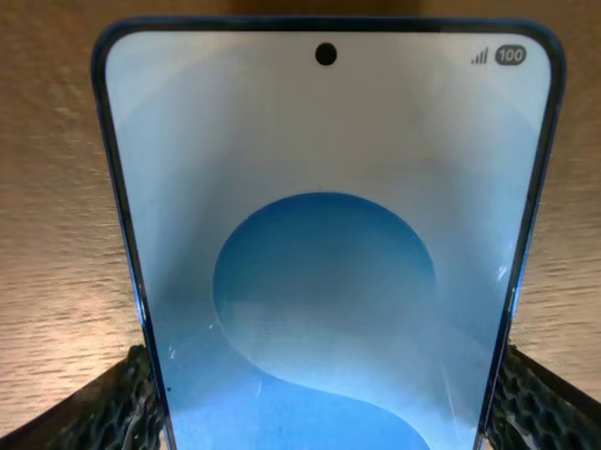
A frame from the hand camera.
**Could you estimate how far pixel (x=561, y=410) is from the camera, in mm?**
roughly 63 mm

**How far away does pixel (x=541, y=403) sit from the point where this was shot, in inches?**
roughly 2.7 in

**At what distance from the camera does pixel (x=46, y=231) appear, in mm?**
roughly 114 mm

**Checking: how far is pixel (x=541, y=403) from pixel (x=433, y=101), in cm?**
roughly 5.6 cm

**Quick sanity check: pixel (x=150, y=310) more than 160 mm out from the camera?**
no

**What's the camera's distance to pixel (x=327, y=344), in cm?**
roughly 8.4 cm

